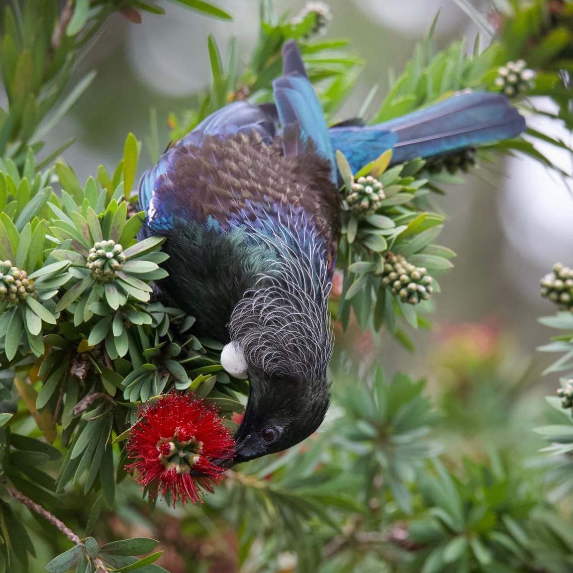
Set the gripper width for the red bottlebrush flower at x=178, y=447: how wide is it?
Answer: About 5.4 centimeters
I need the actual distance from the red bottlebrush flower at x=178, y=447 to the tui at x=279, y=232, not the on-screen one.
Answer: About 15.5 centimeters
From this vantage point, how far off is the red bottlebrush flower at x=178, y=447?
Answer: About 45.5 centimeters
